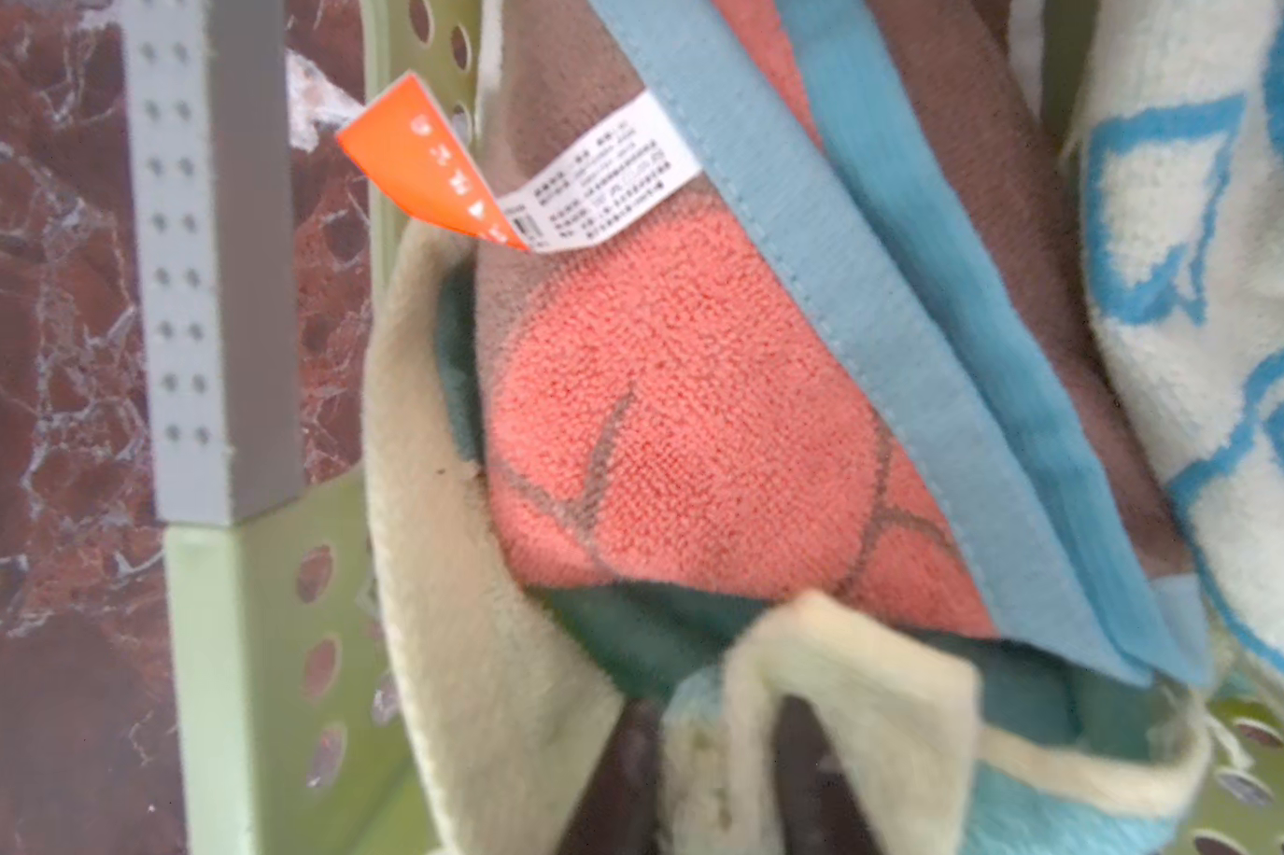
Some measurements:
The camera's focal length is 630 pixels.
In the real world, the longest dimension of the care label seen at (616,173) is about 0.03 m.
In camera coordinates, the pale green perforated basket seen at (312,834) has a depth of 0.10 m.
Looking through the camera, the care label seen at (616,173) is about 0.10 m away.
